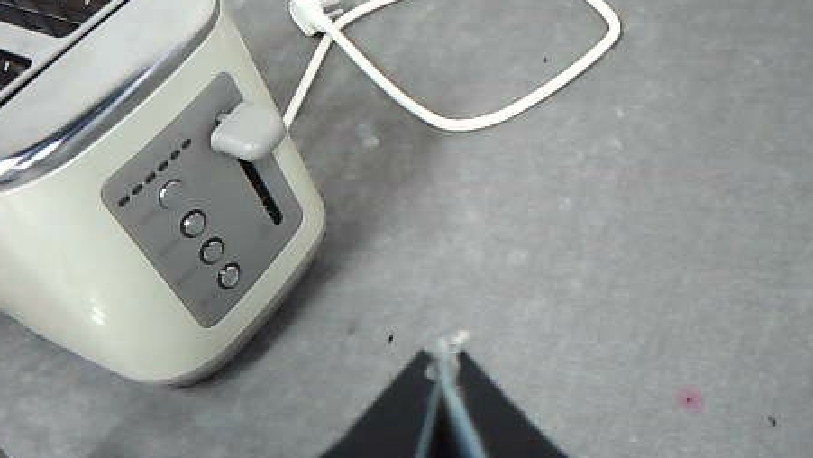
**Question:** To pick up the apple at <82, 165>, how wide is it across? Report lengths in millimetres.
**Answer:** The camera can't see the apple from here.

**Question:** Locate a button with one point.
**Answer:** <246, 132>

